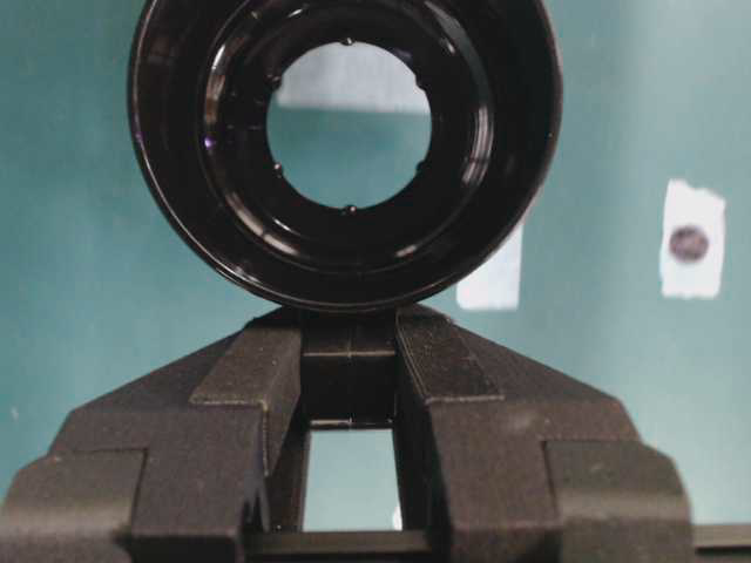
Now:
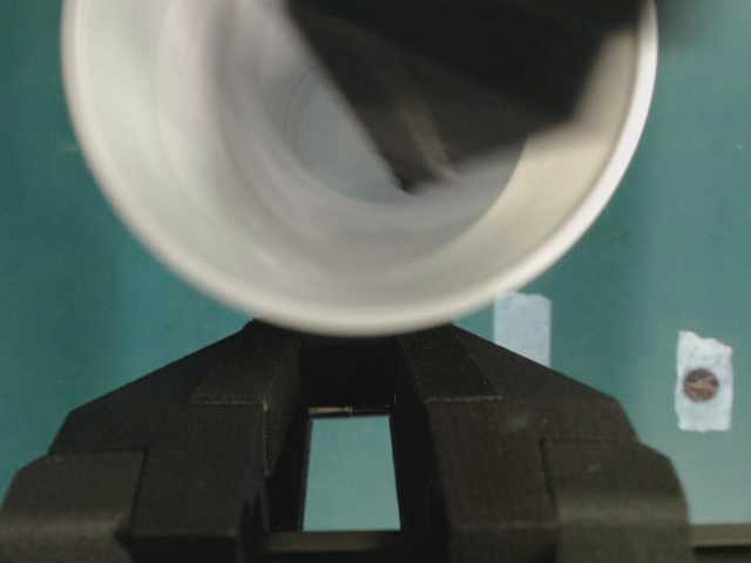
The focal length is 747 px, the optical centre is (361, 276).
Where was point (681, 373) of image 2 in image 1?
[667, 231]
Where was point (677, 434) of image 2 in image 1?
[661, 302]
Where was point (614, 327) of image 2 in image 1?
[594, 176]
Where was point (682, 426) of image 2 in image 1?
[666, 292]
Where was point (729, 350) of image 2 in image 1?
[722, 203]
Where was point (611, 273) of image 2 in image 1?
[594, 114]
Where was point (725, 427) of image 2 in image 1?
[715, 293]
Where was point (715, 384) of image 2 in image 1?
[704, 243]
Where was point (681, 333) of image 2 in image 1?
[670, 185]
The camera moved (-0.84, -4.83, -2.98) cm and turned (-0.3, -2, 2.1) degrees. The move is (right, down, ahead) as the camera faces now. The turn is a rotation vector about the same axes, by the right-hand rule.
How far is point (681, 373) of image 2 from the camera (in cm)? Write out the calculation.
Match in image 1: (667, 231)
Lens distortion: small
With the camera's turn undone = (667, 231) rotated by (0.3, 2, -2.1) degrees = (696, 215)
Parallax in y = 215 - 373 = -158 px
Pixels from centre = 215 - 276 = -61 px
Depth = (focal length * move down - pixels from centre * move ahead) / parallax = (747 * (-4.83) - (-61) * (-2.98)) / (-158) = (-3608.01 - 181.78) / (-158) = -3789.79 / (-158) = 24.0 cm
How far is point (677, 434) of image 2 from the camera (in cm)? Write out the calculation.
Match in image 1: (661, 302)
Lens distortion: small
With the camera's turn undone = (661, 302) rotated by (0.3, 2, -2.1) degrees = (692, 287)
Parallax in y = 287 - 434 = -147 px
Pixels from centre = 287 - 276 = 11 px
Depth = (focal length * move down - pixels from centre * move ahead) / parallax = (747 * (-4.83) - 11 * (-2.98)) / (-147) = (-3608.01 - (-32.78)) / (-147) = -3575.23 / (-147) = 24.3 cm
